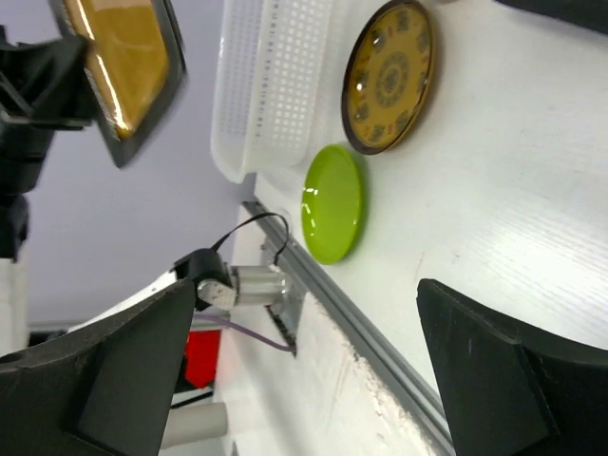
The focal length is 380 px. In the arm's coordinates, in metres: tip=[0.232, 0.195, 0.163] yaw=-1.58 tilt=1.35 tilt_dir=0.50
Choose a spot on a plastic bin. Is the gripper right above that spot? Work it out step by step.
Plastic bin: pixel (266, 85)
Where the gripper would land: (566, 289)
Gap right in the picture ≈ -0.292 m
Gap up in the picture ≈ 0.270 m
Picture right, in the arm's axes = (cos(yaw), sin(yaw)) = (cos(-1.58), sin(-1.58)) = (-0.009, -1.000)
Picture up, in the arm's axes = (-sin(yaw), cos(yaw)) = (1.000, -0.009)
Move = gap right × picture right + gap up × picture up = -0.292 × (-0.009, -1.000) + 0.270 × (1.000, -0.009) = (0.273, 0.290) m
Goal = tip + move = (0.232, 0.195) + (0.273, 0.290) = (0.505, 0.485) m
Length of the move = √(0.273² + 0.290²) = 0.398 m
Lined up (within 0.02 m)? 0.398 ≥ 0.02, so no
